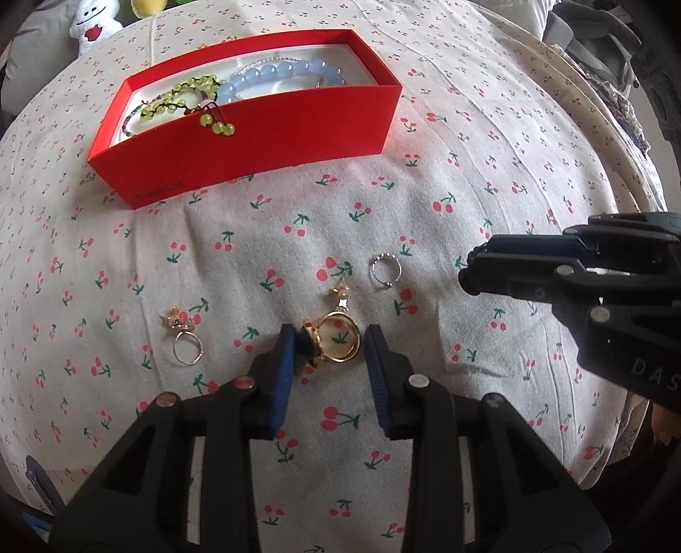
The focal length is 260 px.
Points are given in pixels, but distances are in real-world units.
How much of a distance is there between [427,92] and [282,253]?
0.202 meters

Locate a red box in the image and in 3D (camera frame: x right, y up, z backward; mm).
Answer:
(255,127), at (-38, 73, -118)

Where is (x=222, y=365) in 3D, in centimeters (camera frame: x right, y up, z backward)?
(-5.2, -4.8, -11.5)

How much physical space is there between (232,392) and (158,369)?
73mm

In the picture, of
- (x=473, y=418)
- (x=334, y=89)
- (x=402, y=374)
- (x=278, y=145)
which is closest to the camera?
(x=473, y=418)

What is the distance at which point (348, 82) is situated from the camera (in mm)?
136

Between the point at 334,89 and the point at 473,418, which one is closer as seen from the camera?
the point at 473,418

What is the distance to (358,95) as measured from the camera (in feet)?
0.373

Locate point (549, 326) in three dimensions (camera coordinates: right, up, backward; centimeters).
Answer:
(13.8, -3.6, -11.8)

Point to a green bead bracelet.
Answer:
[178,101]

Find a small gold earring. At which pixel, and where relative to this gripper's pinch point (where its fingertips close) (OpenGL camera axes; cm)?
(341, 294), offset (0.6, 2.2, 0.1)

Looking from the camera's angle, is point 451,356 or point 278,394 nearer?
point 278,394

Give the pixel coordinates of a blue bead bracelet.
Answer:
(289, 72)

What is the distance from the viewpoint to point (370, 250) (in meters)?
0.138

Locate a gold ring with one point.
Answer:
[334, 342]

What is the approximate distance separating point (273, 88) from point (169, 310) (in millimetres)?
146

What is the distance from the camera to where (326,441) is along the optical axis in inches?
4.06

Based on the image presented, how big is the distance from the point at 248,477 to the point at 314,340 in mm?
73

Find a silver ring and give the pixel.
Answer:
(385, 271)

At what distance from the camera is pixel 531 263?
8.0 centimetres

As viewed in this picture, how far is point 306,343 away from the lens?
0.114 metres

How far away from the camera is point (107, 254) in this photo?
12.3cm

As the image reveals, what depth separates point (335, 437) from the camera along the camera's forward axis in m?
0.104
